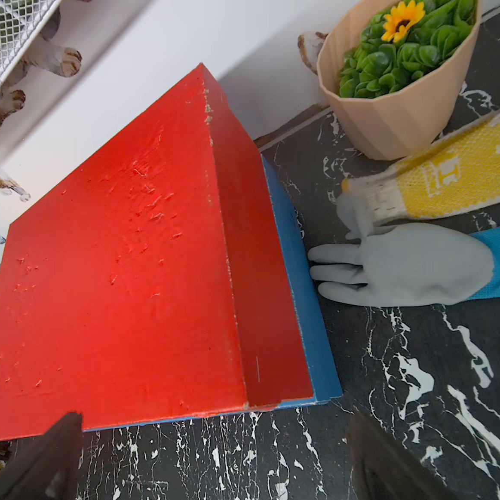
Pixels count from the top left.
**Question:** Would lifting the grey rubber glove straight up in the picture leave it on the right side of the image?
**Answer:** Yes

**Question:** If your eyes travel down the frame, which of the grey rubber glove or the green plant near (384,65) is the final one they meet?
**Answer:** The grey rubber glove

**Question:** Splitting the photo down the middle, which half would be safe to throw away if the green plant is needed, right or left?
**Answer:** Left

